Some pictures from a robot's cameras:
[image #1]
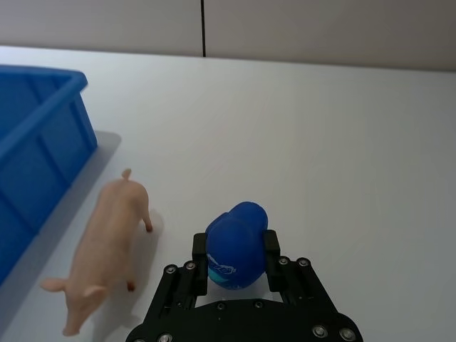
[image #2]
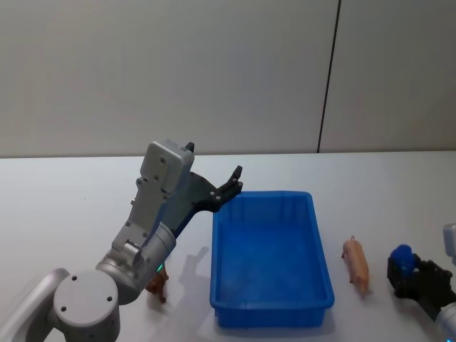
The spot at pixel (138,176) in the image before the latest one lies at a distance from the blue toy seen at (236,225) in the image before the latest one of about 12.6 centimetres.
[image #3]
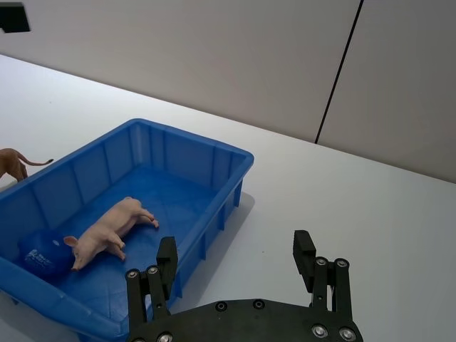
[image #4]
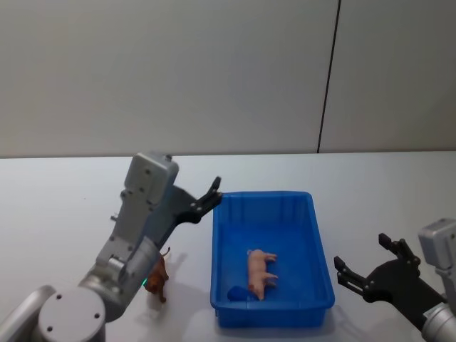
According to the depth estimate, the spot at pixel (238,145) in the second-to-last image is 49.0 centimetres from the camera.
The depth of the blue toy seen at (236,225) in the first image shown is 16.1 centimetres.
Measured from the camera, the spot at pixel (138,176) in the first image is 25.0 centimetres away.
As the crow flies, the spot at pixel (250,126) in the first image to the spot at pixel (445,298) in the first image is 21.5 centimetres.
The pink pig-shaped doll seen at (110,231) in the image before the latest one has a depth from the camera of 27.8 centimetres.
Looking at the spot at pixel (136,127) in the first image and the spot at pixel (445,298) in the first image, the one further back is the spot at pixel (136,127) in the first image.
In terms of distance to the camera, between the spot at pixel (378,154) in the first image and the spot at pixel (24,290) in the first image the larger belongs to the spot at pixel (378,154) in the first image.
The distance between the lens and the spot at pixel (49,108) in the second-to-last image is 52.3 centimetres.
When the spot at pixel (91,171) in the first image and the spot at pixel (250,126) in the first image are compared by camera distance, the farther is the spot at pixel (250,126) in the first image.
